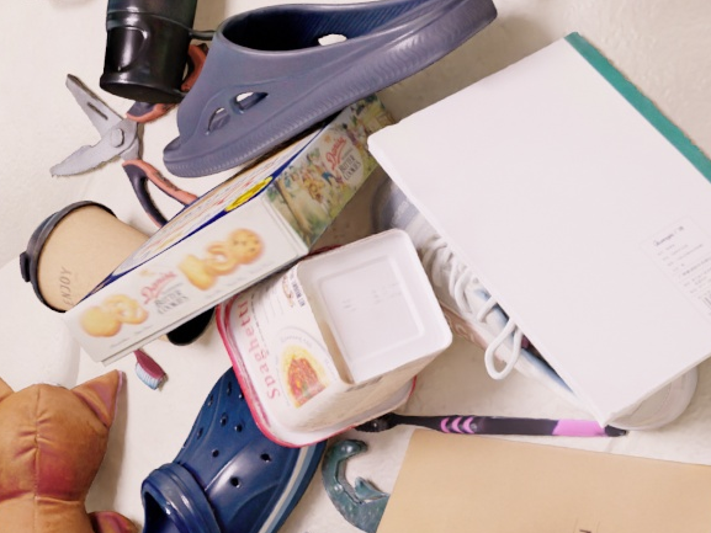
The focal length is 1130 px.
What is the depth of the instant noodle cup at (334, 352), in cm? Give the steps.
Opposite edges: (237, 382), (435, 297)
Real size across the view: about 13.1 cm
Size in pixels = sqrt((435 - 237)^2 + (382 - 297)^2) = 215 px
Depth = focal length * real size / size in pixels = 1130 * 13.1 / 215 = 68.9 cm
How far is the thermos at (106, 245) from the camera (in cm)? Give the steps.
Opposite edges: (36, 227), (194, 341)
Real size across the view: about 14.9 cm
Size in pixels = sqrt((194 - 36)^2 + (341 - 227)^2) = 195 px
Depth = focal length * real size / size in pixels = 1130 * 14.9 / 195 = 86.3 cm
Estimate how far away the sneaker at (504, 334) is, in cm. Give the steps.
Opposite edges: (372, 216), (684, 412)
Real size across the view: about 21.5 cm
Size in pixels = sqrt((684 - 372)^2 + (412 - 216)^2) = 368 px
Depth = focal length * real size / size in pixels = 1130 * 21.5 / 368 = 66.0 cm
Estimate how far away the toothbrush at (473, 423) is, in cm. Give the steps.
Opposite edges: (359, 425), (627, 432)
Real size across the view: about 16.6 cm
Size in pixels = sqrt((627 - 359)^2 + (432 - 425)^2) = 268 px
Depth = focal length * real size / size in pixels = 1130 * 16.6 / 268 = 70.0 cm
